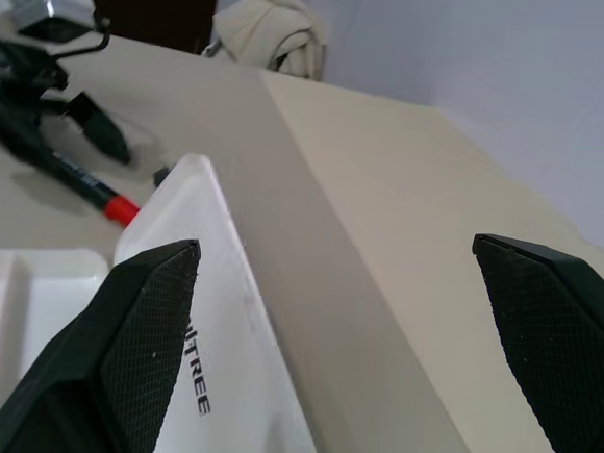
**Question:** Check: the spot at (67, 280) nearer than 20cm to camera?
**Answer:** no

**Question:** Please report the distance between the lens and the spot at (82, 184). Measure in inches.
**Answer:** 11.8in

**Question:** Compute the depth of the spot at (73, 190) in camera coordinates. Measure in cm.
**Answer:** 30.7cm

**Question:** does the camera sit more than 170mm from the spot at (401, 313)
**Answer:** yes

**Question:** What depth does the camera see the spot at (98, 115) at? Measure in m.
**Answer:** 0.345m

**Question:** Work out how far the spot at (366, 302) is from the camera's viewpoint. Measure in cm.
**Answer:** 32.6cm

